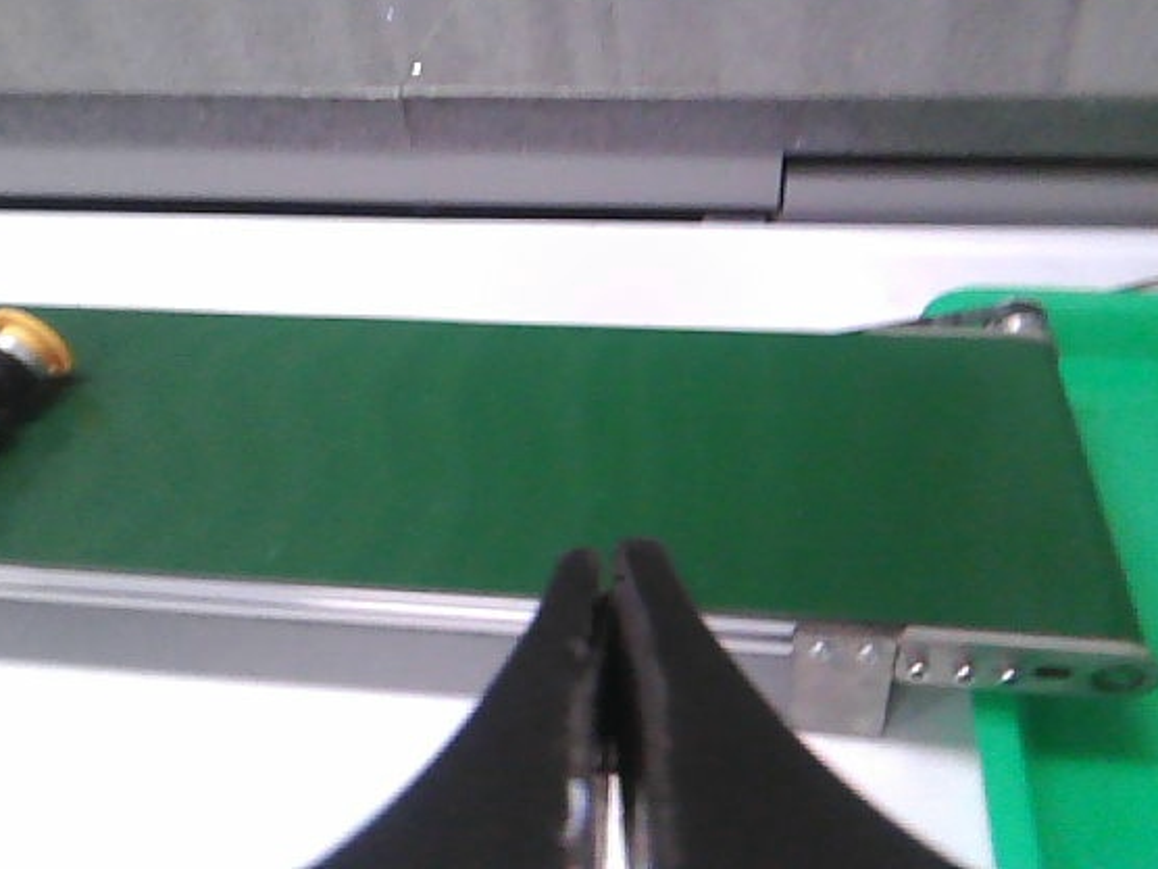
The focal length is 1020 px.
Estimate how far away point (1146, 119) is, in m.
0.54
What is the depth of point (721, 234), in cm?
60.6
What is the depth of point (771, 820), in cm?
6.5
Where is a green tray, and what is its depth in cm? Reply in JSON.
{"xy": [1156, 780], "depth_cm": 35.4}
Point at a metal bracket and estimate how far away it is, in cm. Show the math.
Location: (842, 661)
Endpoints: (793, 675), (891, 681)
Span in pixels = √((891 − 793)² + (681 − 675)²) = 98 px
Real span ≈ 3.3 cm
Depth = focal length × real span ÷ span in pixels = 1020 × 3.3 ÷ 98 = 34.3 cm
